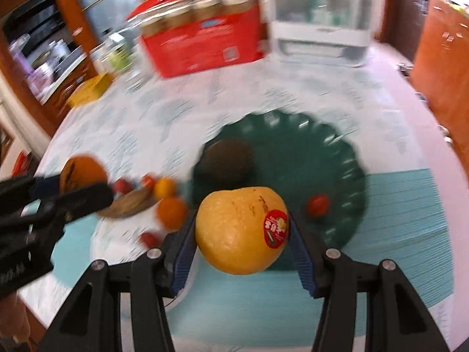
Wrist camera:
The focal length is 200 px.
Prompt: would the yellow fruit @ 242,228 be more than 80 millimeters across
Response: No.

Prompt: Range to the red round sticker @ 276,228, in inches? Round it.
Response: 4 inches.

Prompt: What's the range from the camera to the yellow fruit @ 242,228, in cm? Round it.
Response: 9 centimeters.

